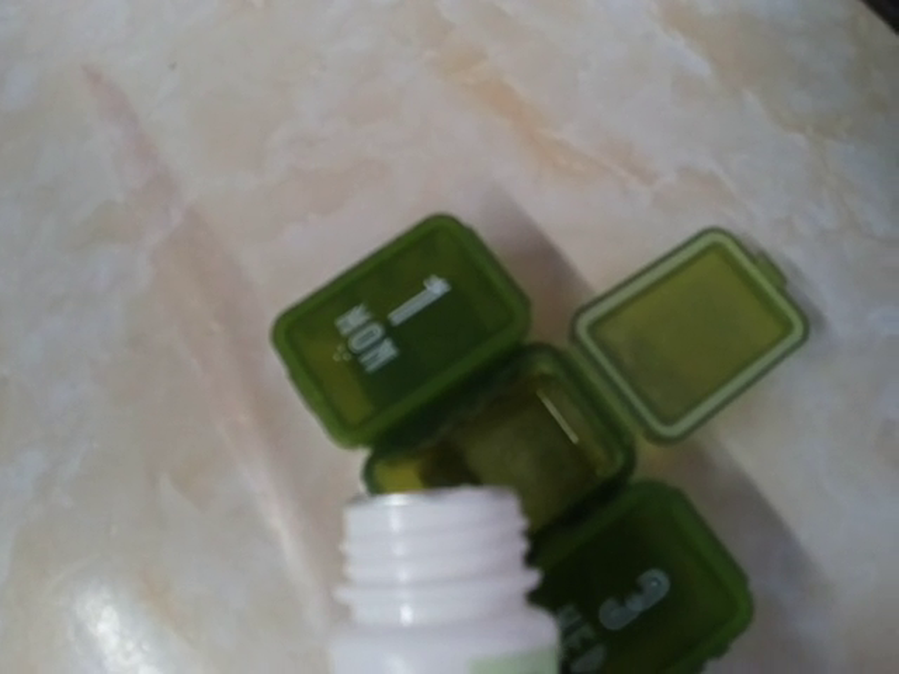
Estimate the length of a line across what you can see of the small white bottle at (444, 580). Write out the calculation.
Actual size ≈ 2.3 cm
Endpoints: (349, 580), (538, 580)
Size in pixels = 538 − 349 = 189 px
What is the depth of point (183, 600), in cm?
13.6
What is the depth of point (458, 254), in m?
0.12
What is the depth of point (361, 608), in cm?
8.3
